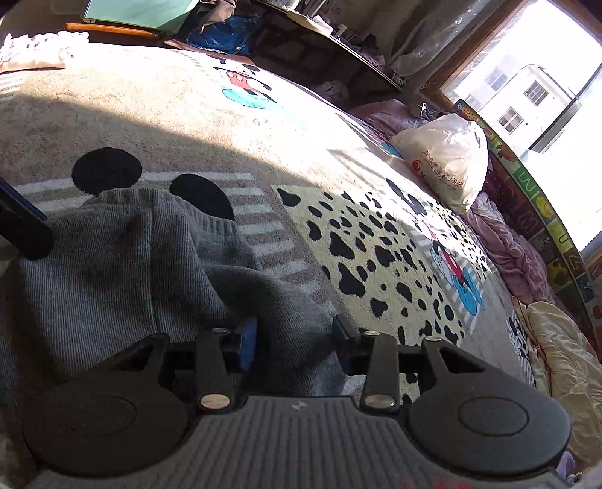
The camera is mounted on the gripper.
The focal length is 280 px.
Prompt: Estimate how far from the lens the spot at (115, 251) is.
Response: 114mm

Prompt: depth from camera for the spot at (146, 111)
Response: 274mm

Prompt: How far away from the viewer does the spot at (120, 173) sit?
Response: 204mm

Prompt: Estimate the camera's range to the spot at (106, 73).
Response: 270mm

